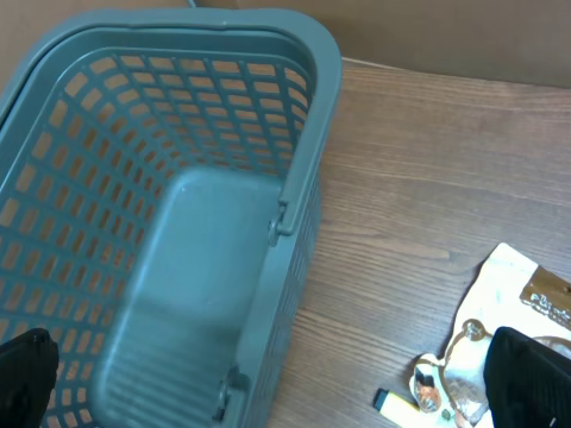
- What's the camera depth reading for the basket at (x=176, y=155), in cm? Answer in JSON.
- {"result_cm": 53.7}
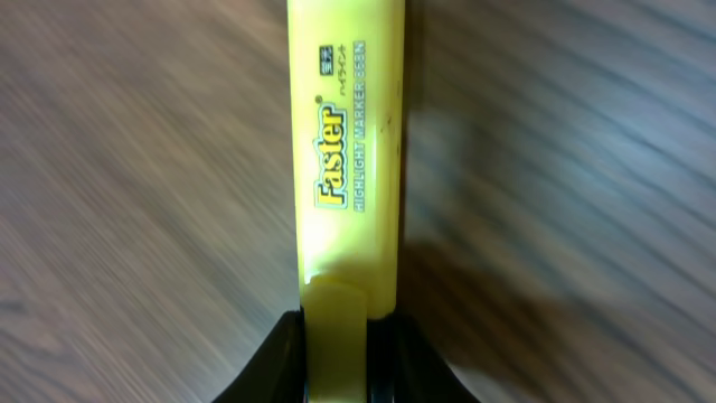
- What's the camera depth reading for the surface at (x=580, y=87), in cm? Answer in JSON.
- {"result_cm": 7.4}
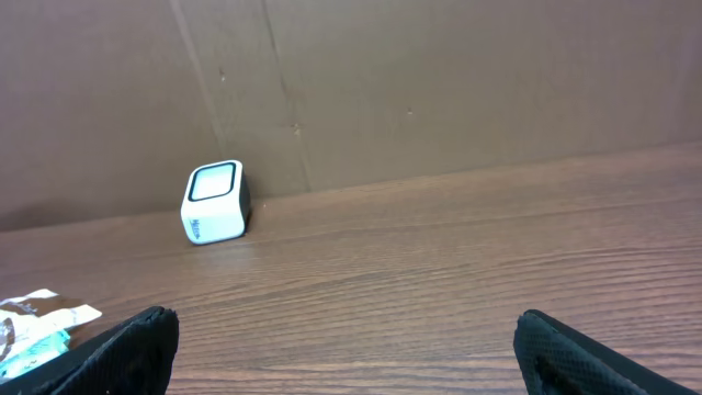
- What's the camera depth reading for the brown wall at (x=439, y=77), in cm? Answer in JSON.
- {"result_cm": 55.4}
